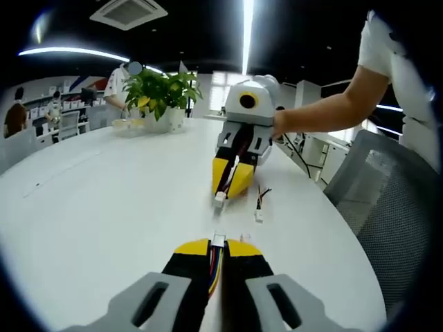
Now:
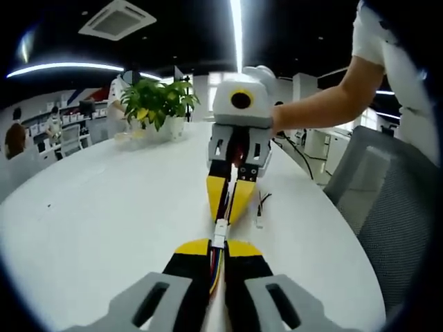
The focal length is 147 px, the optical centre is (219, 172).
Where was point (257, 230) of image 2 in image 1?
[257, 224]
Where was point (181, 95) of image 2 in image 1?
[184, 88]
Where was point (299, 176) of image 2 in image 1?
[298, 173]
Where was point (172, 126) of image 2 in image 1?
[171, 118]
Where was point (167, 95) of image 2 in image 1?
[170, 85]
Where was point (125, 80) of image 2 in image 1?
[129, 70]
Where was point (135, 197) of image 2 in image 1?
[127, 180]
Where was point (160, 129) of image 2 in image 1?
[159, 119]
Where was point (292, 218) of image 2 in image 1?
[292, 215]
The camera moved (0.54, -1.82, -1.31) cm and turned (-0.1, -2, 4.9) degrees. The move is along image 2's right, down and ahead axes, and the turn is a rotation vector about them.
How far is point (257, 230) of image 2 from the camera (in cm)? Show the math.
Same point in image 1: (257, 224)
Lens distortion: too large to triangulate
Estimated depth ≈ 17.1 cm
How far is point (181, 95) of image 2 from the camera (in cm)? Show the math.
Same point in image 1: (184, 88)
Lens distortion: too large to triangulate
Estimated depth ≈ 58.3 cm
